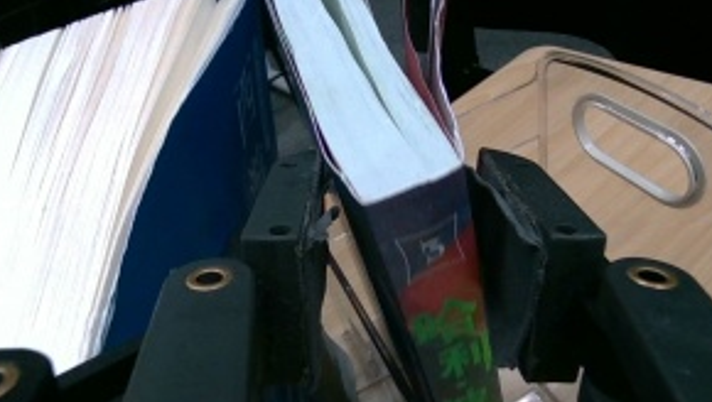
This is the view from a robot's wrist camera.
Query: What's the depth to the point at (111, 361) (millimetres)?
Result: 66 mm
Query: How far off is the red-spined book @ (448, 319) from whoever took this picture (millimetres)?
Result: 88 mm
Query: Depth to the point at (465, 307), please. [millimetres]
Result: 87 mm
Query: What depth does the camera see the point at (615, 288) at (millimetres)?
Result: 71 mm
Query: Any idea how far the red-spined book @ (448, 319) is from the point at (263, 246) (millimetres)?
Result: 33 mm
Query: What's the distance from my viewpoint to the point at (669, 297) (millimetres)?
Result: 69 mm
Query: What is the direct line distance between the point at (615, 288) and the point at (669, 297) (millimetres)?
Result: 7 mm
